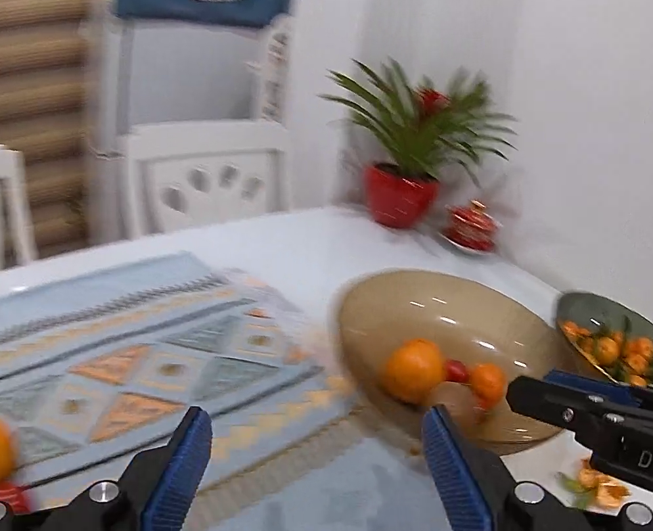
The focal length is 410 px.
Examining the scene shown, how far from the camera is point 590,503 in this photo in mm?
275

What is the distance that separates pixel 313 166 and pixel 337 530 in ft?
2.604

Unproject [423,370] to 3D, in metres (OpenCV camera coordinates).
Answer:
(0.091, 0.096, 0.361)

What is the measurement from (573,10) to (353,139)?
0.558 meters

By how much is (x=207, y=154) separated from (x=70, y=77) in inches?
45.79

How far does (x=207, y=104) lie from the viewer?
45.16 inches

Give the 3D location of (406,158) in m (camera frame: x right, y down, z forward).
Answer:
(0.155, -0.212, 0.766)

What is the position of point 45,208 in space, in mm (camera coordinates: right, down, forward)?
(-1230, -288, 1468)

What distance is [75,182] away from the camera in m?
1.523

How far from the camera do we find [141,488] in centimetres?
7.2

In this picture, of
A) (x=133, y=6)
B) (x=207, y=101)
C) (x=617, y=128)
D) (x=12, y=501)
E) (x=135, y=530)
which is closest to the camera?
(x=135, y=530)

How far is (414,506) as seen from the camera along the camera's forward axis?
0.860 ft

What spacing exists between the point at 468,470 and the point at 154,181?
73.1cm

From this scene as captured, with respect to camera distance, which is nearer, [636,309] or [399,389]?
[399,389]

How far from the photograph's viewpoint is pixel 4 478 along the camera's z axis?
19.5cm

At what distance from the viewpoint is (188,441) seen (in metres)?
0.093

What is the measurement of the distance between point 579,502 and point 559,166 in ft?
1.991

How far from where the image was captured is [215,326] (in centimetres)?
41.7

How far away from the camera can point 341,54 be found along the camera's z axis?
30.85 inches

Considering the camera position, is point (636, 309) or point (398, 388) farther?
point (636, 309)

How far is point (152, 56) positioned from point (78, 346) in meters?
0.953

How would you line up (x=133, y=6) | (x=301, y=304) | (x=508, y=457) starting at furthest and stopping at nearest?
(x=133, y=6) > (x=301, y=304) > (x=508, y=457)

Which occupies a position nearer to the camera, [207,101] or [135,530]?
[135,530]
